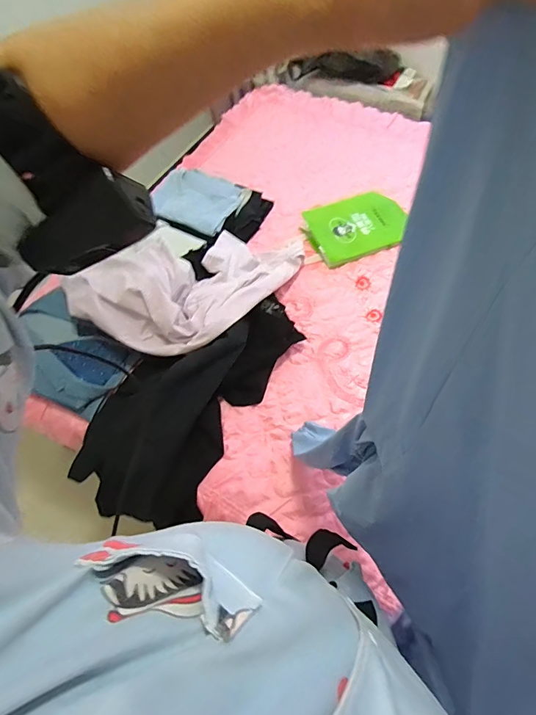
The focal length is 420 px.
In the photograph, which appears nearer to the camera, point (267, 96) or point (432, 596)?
point (432, 596)

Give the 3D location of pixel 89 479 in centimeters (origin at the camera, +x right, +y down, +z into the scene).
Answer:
(-44.2, 30.2, 104.1)

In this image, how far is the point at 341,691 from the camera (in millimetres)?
203

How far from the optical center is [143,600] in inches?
7.91

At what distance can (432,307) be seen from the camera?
0.325m

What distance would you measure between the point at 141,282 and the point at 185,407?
0.325 meters

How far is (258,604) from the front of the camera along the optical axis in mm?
217

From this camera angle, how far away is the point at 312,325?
1.152 metres

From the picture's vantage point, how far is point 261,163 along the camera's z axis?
1.578 metres

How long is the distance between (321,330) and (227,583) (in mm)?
960

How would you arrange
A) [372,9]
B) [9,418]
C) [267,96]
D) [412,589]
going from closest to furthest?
[372,9]
[9,418]
[412,589]
[267,96]

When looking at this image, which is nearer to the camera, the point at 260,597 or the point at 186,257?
the point at 260,597

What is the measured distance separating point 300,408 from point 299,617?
808 millimetres

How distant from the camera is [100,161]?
216 millimetres

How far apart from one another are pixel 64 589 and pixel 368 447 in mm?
414

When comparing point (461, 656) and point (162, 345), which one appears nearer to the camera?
point (461, 656)

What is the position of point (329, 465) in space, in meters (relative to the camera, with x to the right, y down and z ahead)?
(0.098, 0.173, 0.675)

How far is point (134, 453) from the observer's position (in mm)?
951

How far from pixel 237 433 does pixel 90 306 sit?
1.576 feet

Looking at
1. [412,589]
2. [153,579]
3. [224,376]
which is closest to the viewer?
[153,579]

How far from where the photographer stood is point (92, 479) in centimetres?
104.5

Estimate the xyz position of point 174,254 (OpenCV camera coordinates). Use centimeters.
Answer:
(-24.8, -27.3, 111.4)

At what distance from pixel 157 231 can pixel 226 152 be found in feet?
2.205
